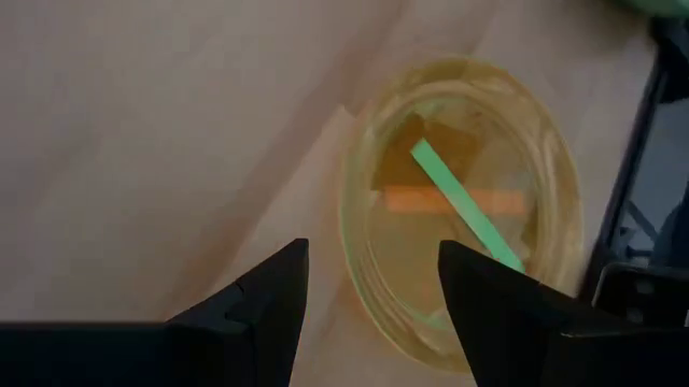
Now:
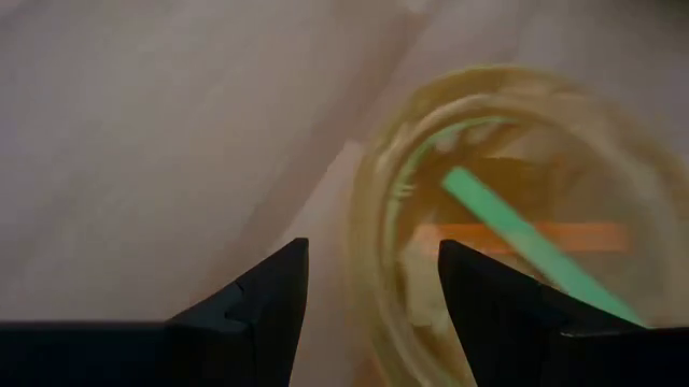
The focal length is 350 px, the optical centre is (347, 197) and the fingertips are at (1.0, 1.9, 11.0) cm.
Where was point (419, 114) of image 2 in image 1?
[407, 90]
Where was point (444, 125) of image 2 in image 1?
[417, 101]
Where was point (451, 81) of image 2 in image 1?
[430, 67]
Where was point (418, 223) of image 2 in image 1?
[387, 181]
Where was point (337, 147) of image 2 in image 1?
[330, 110]
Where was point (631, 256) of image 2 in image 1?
[525, 218]
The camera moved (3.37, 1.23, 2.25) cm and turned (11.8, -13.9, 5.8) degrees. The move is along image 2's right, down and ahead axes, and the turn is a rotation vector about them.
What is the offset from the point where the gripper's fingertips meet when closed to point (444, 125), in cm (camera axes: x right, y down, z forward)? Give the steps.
Match in image 1: (417, 101)
Lens distortion: small
Corrected for the turn = (417, 101) rotated by (-11.8, 13.9, -5.8) degrees = (500, 160)
Parallax in x = 500 - 444 = 56 px
Pixels from centre = 500 - 347 = 153 px
Depth = (focal length · move right - pixels from centre · move ahead) / parallax = (350 · 3.37 - 153 · 2.25) / 56 = (1179.5 - 344.25) / 56 = 835.25 / 56 = 14.9 cm
Right of the camera = (x - centre x) · depth / focal length = (444 - 347) · 14.9 / 350 = 4.1 cm
Down from the camera = (y - centre y) · depth / focal length = (125 - 197) · 14.9 / 350 = -3.1 cm
From the fingertips = (right, down, depth) - fingertips = (4.1, -3.1, 14.9) - (1.0, 1.9, 11.0) = (3.1, -5.0, 3.9) cm
Is that point where the fingertips would close? no
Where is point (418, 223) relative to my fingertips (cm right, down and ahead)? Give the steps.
Match in image 1: (387, 181)
Lens distortion: small
Corrected for the turn = (387, 181) rotated by (-11.8, 13.9, -5.8) degrees = (480, 246)
Parallax in x = 480 - 418 = 62 px
Pixels from centre = 480 - 347 = 133 px
Depth = (focal length · move right - pixels from centre · move ahead) / parallax = (350 · 3.37 - 133 · 2.25) / 62 = (1179.5 - 299.25) / 62 = 880.25 / 62 = 14.2 cm
Right of the camera = (x - centre x) · depth / focal length = (418 - 347) · 14.2 / 350 = 2.9 cm
Down from the camera = (y - centre y) · depth / focal length = (223 - 197) · 14.2 / 350 = 1.1 cm
From the fingertips = (right, down, depth) - fingertips = (2.9, 1.1, 14.2) - (1.0, 1.9, 11.0) = (1.9, -0.8, 3.2) cm
Is that point where the fingertips would close? no
